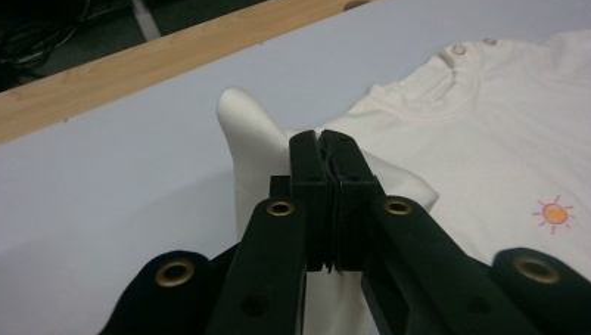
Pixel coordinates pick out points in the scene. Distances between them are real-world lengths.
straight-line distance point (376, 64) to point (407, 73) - 3 centimetres
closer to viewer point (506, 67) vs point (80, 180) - Point (80, 180)
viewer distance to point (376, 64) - 32 centimetres
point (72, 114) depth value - 31 centimetres
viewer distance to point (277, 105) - 29 centimetres
